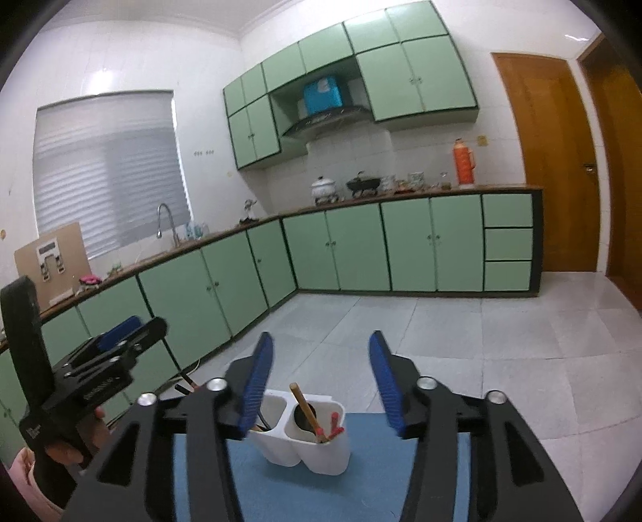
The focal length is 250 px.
Need the farther of the wooden stick seen at 304,404 and pixel 437,225 from the camera. Answer in JSON.
Answer: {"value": "pixel 437,225"}
Q: distance between pixel 282,167 and pixel 244,261 in feet? Answer in JSON.
Answer: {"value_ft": 4.5}
Depth reading at pixel 364,98 in feet? Answer in JSON.
Answer: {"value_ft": 6.2}
